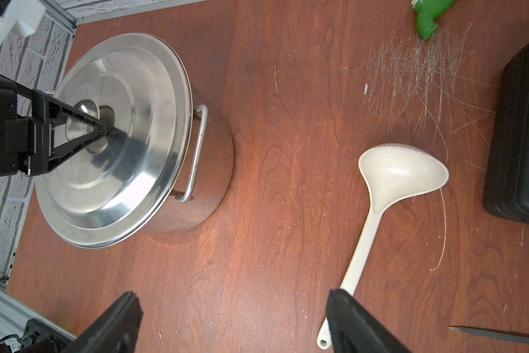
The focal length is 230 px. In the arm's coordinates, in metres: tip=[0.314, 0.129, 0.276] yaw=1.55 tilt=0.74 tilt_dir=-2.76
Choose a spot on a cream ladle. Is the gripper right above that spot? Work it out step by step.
Cream ladle: pixel (401, 171)
Where the gripper would land: (296, 249)
Offset right in the image ≈ 0.135 m
Offset up in the image ≈ 0.095 m
Image right, in the arm's axes = (cos(yaw), sin(yaw)) = (cos(1.55), sin(1.55)) = (0.021, 1.000)
Image up, in the arm's axes = (-sin(yaw), cos(yaw)) = (-1.000, 0.021)
Move = offset right × image right + offset up × image up = 0.135 × (0.021, 1.000) + 0.095 × (-1.000, 0.021) = (-0.092, 0.137) m
New position = tip + move = (0.314, 0.129) + (-0.092, 0.137) = (0.222, 0.266) m
Distance to move = √((-0.092)² + 0.137²) = 0.165 m
Lined up (within 0.02 m)? 0.165 ≥ 0.02, so no
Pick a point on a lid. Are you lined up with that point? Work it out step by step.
Lid: pixel (104, 192)
Where the gripper would land: (296, 249)
Offset right in the image ≈ -0.197 m
Offset up in the image ≈ 0.065 m
Image right, in the arm's axes = (cos(yaw), sin(yaw)) = (cos(1.55), sin(1.55)) = (0.021, 1.000)
Image up, in the arm's axes = (-sin(yaw), cos(yaw)) = (-1.000, 0.021)
Move = offset right × image right + offset up × image up = -0.197 × (0.021, 1.000) + 0.065 × (-1.000, 0.021) = (-0.069, -0.196) m
New position = tip + move = (0.314, 0.129) + (-0.069, -0.196) = (0.245, -0.067) m
Distance to move = √((-0.069)² + (-0.196)²) = 0.208 m
Lined up (within 0.02 m)? 0.208 ≥ 0.02, so no
